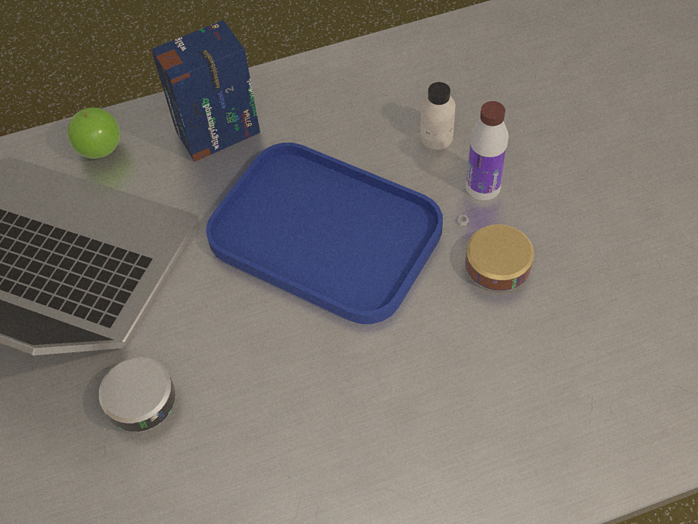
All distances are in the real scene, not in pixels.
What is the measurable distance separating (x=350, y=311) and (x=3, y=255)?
47.2cm

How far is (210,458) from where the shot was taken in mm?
1040

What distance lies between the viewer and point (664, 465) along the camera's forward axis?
1.012 m

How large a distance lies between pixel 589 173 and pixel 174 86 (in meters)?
0.573

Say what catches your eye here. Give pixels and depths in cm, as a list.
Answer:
- can (137, 394): 105.0 cm
- tray (326, 231): 120.6 cm

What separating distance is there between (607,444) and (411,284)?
12.02 inches

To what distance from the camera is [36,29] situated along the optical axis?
2763 millimetres

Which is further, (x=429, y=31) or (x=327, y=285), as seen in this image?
(x=429, y=31)

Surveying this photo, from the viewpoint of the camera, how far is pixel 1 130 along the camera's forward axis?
8.325ft

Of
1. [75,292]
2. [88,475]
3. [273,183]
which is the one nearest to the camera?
[88,475]

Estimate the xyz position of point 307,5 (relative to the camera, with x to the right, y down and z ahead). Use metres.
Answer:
(-0.126, -0.787, 2.770)

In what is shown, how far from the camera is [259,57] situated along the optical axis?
265.3 cm

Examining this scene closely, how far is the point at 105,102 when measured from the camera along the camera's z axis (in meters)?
2.579

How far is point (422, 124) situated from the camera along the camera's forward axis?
1261 millimetres

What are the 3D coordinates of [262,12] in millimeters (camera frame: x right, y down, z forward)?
(-266, -762, 2761)

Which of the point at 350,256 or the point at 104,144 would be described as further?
the point at 104,144

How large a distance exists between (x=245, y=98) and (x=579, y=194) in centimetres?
47.6

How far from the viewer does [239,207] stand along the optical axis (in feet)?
4.054
